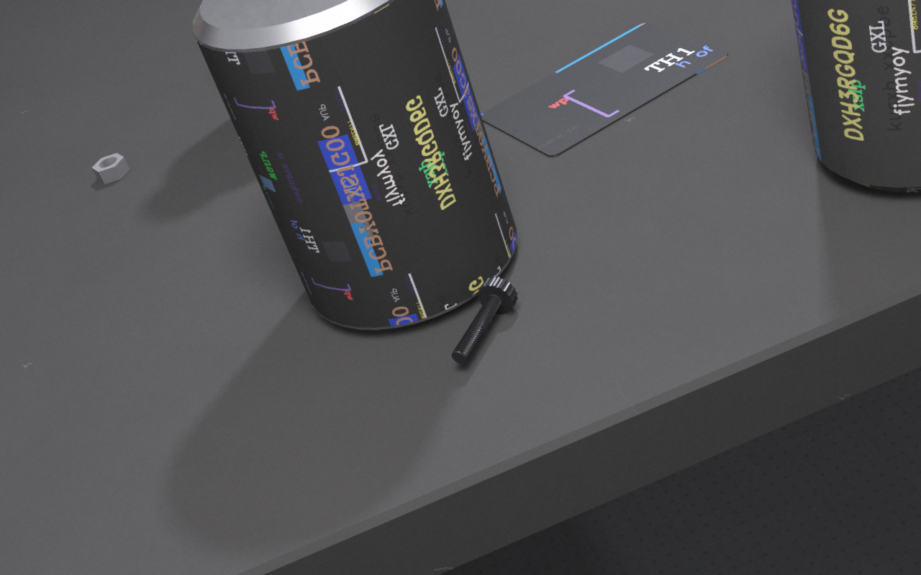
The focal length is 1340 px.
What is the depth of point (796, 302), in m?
0.385
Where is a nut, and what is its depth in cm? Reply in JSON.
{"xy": [111, 168], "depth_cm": 57.4}
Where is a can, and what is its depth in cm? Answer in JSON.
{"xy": [365, 151], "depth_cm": 38.7}
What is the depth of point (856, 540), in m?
1.507
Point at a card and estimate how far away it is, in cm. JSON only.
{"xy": [601, 88], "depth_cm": 51.9}
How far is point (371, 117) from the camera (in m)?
0.382
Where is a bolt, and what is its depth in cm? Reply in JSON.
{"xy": [492, 304], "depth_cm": 41.3}
